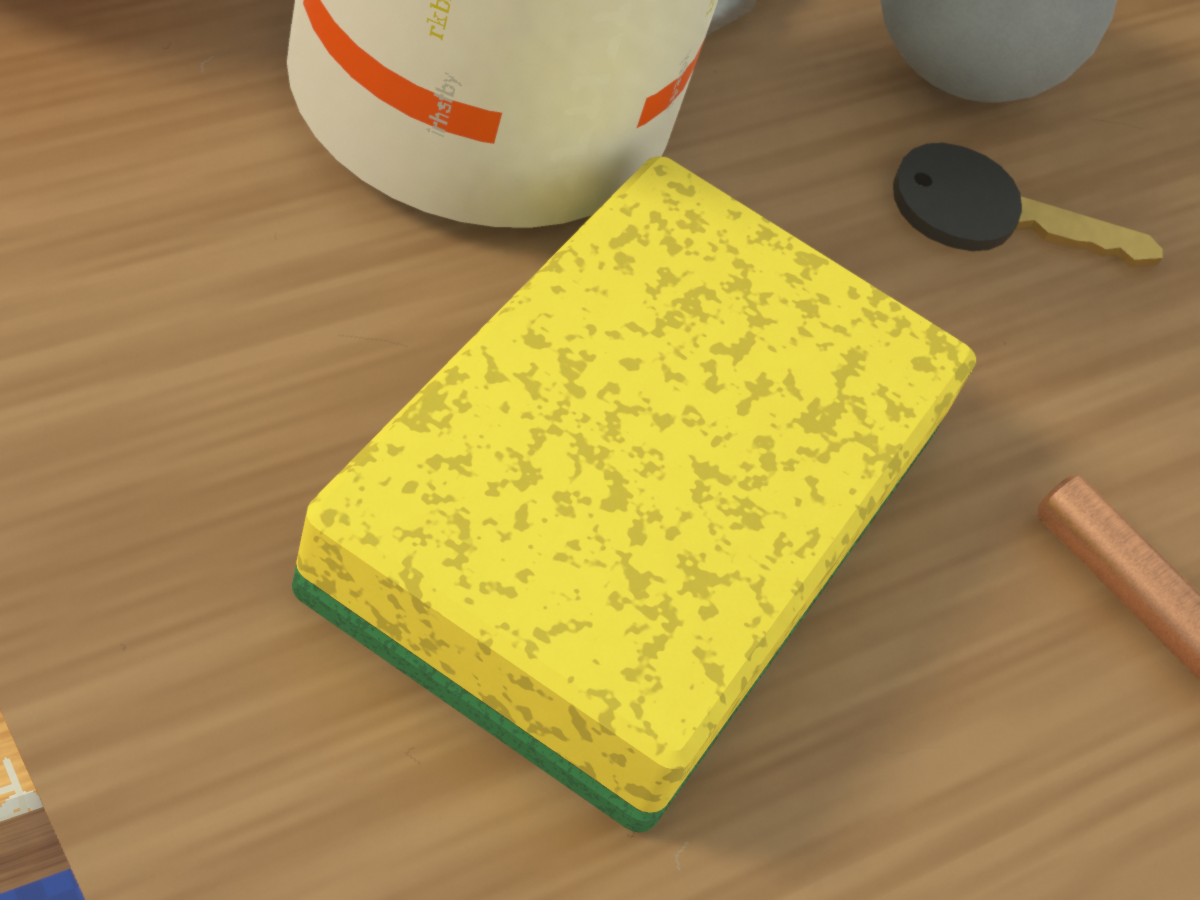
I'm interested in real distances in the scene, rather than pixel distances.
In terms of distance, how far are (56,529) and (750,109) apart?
0.577 feet

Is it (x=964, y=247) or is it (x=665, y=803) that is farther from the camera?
(x=964, y=247)

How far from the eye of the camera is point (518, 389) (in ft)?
1.131

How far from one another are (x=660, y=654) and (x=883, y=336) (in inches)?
3.28

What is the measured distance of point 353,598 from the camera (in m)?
0.329

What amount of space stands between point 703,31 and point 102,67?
11.6 cm

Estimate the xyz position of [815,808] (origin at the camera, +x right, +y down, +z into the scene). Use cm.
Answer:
(3.5, 5.8, 33.9)

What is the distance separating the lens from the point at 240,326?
37.1 centimetres

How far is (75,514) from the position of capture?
1.115 feet

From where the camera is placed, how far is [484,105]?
1.200 feet

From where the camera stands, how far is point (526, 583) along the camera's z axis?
0.322 m

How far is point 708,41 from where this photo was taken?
44.5cm

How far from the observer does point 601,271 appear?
0.365 m

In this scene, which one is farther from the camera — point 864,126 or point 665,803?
point 864,126

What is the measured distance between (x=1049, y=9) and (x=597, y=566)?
16.6cm

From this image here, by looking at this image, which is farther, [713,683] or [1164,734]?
[1164,734]

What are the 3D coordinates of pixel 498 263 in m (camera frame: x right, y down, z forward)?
(-0.019, -0.035, 0.394)
